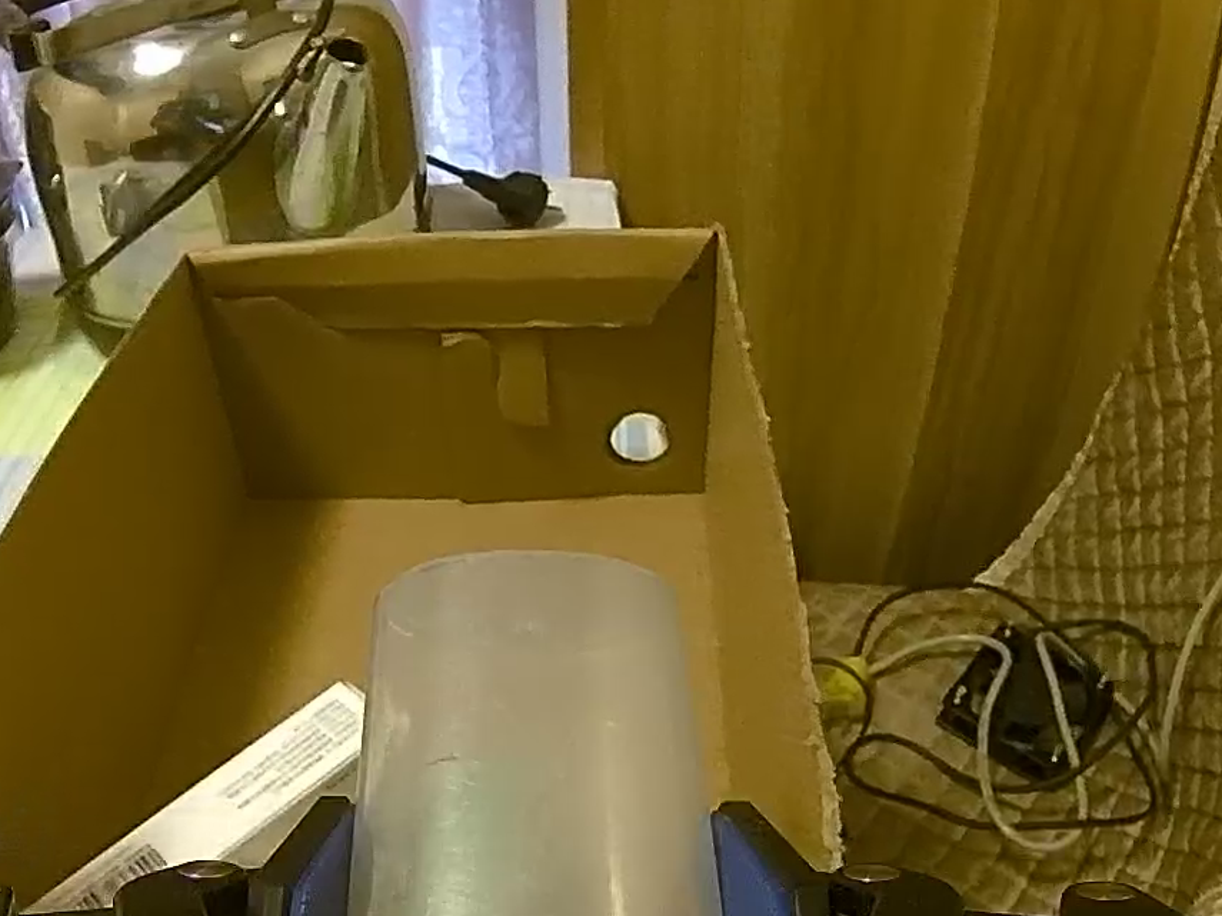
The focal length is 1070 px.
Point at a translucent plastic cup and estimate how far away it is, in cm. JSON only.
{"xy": [535, 905], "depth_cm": 11.7}
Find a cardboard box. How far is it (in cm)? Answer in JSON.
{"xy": [312, 422], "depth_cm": 44.9}
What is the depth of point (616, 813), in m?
0.126
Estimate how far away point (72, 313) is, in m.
0.627
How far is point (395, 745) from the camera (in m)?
0.134
